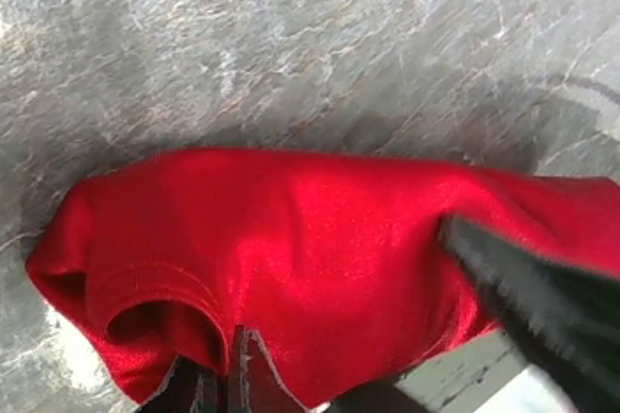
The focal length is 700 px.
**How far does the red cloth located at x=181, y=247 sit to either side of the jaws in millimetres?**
left: 8 mm

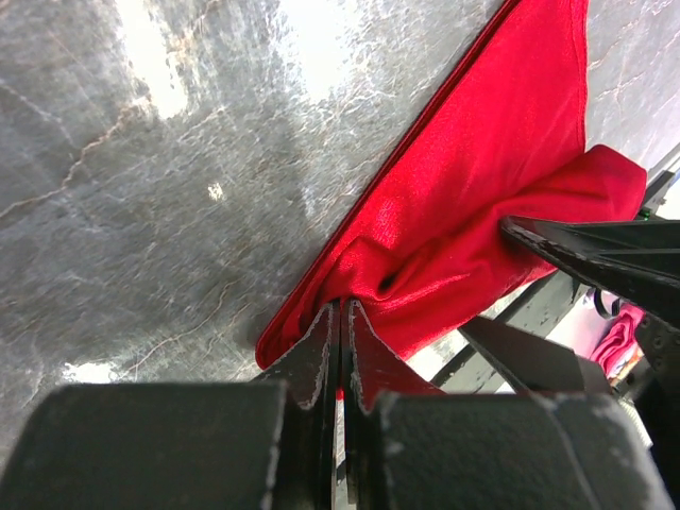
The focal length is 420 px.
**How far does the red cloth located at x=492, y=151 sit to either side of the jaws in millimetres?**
right: 65 mm

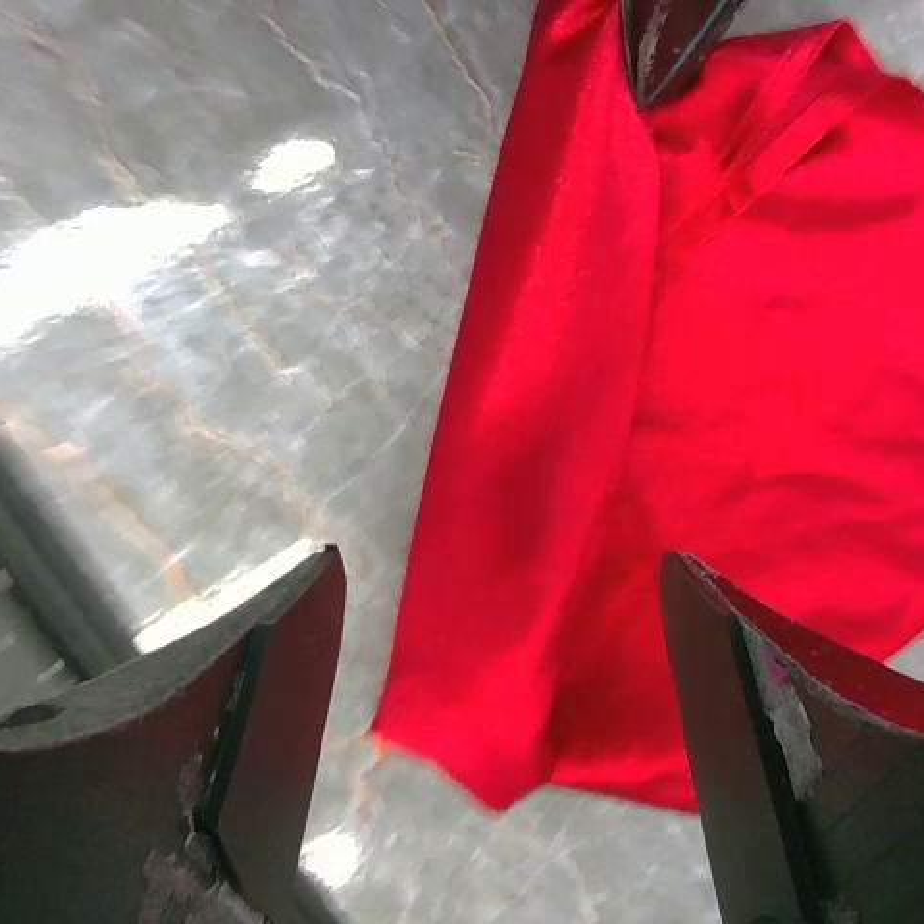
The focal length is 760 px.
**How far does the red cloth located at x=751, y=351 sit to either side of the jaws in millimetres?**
right: 78 mm

